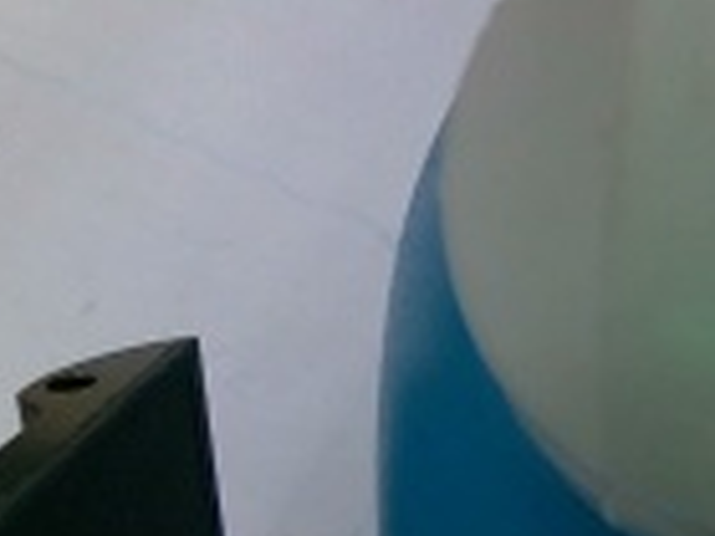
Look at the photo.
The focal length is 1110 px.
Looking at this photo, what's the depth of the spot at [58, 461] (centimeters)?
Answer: 8.4cm
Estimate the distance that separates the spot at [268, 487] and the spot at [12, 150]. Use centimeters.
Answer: 10.7cm
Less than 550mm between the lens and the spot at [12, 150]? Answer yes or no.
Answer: yes
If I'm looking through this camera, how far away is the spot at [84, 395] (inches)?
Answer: 3.8in
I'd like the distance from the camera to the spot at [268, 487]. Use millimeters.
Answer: 244mm
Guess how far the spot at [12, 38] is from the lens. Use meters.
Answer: 0.304m
